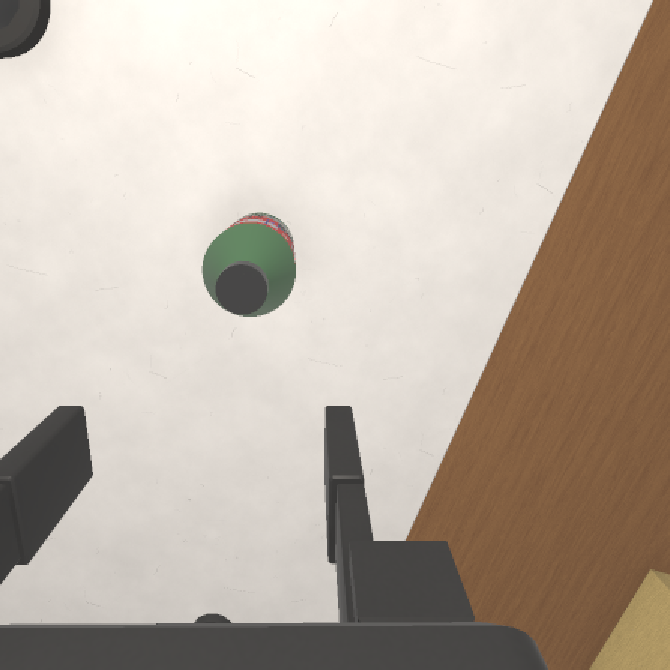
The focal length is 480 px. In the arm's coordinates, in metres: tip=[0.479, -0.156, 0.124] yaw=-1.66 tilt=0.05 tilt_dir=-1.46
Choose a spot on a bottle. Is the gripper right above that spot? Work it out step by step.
Bottle: at (245, 277)
Spot straight below the gripper: (250, 303)
Error right in the picture ≈ -0.002 m
Error up in the picture ≈ 0.015 m
Picture right, in the arm's axes = (cos(yaw), sin(yaw)) = (cos(-1.66), sin(-1.66)) = (-0.089, -0.996)
Picture up, in the arm's axes = (-sin(yaw), cos(yaw)) = (0.996, -0.089)
Move = error right × picture right + error up × picture up = -0.002 × (-0.089, -0.996) + 0.015 × (0.996, -0.089) = (0.015, 0.001) m
New position = tip + move = (0.479, -0.156) + (0.015, 0.001) = (0.494, -0.155) m
Length of the move = √(0.015² + 0.001²) = 0.015 m
Lined up (within 0.02 m)? 0.015 < 0.02, so yes
